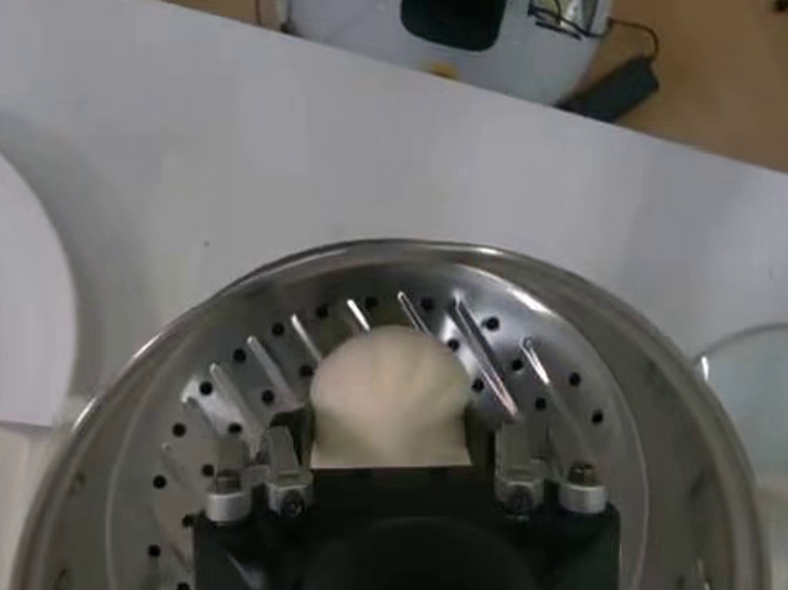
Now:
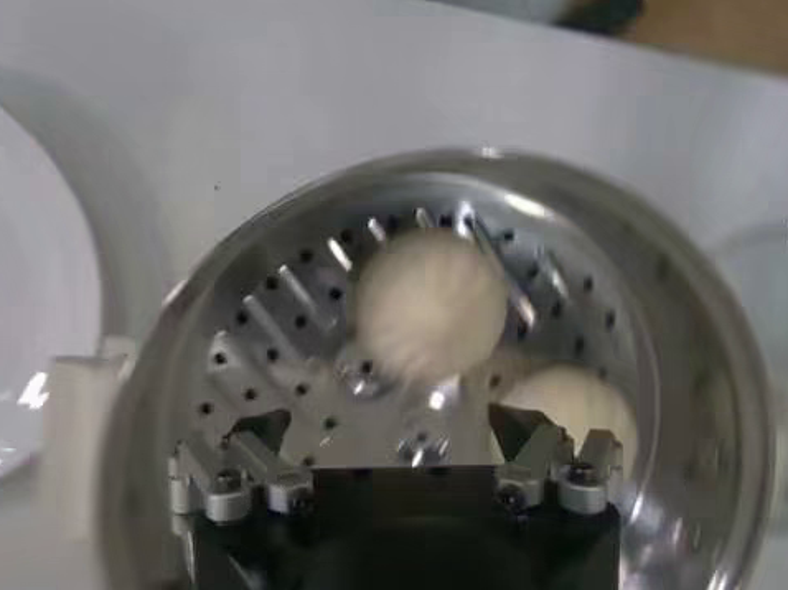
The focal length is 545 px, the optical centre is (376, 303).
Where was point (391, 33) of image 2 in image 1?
[394, 107]
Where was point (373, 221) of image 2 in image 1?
[352, 302]
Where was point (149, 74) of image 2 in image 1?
[149, 131]
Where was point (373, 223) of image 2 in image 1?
[352, 303]
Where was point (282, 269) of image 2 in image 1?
[251, 341]
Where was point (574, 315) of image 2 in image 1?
[559, 409]
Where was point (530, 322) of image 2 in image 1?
[512, 413]
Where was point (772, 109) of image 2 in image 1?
[775, 206]
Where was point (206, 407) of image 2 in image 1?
[158, 481]
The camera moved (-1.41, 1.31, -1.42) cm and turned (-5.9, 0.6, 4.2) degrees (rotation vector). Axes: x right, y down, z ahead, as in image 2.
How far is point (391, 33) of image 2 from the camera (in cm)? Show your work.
Match in image 1: (394, 107)
Lens distortion: small
With the camera's turn undone = (394, 107) rotated by (5.9, -0.6, -4.2) degrees = (372, 40)
Parallax in x = 372 − 391 = -19 px
Pixels from centre = 372 − 376 = -4 px
Depth = (focal length × move right − pixels from centre × move ahead) ÷ parallax = (545 × (-1.41) − (-4) × (-1.42)) ÷ (-19) = (-768.45 − 5.68) ÷ (-19) = -774.13 ÷ (-19) = 40.7 cm
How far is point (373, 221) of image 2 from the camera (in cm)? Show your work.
Match in image 1: (352, 302)
Lens distortion: small
With the camera's turn undone = (352, 302) rotated by (5.9, -0.6, -4.2) degrees = (344, 248)
Parallax in x = 344 − 373 = -29 px
Pixels from centre = 344 − 376 = -32 px
Depth = (focal length × move right − pixels from centre × move ahead) ÷ parallax = (545 × (-1.41) − (-32) × (-1.42)) ÷ (-29) = (-768.45 − 45.44) ÷ (-29) = -813.89 ÷ (-29) = 28.1 cm
